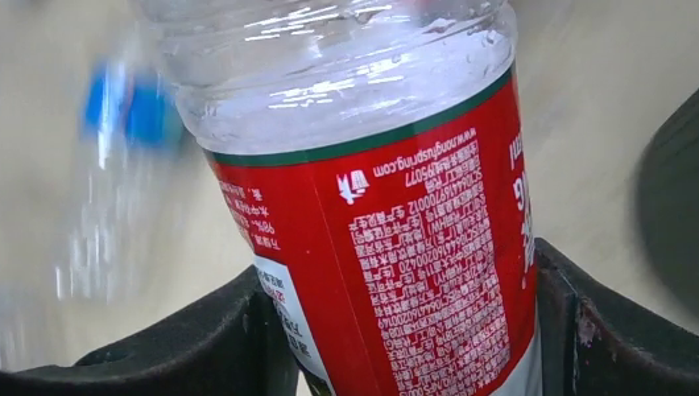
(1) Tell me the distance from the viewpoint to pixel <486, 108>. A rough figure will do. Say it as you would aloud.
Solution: nine centimetres
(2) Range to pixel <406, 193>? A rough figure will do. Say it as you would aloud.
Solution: nine centimetres
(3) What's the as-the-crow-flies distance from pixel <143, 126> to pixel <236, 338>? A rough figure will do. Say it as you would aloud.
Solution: thirty-six centimetres
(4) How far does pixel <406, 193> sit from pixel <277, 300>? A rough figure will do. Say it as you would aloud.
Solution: three centimetres
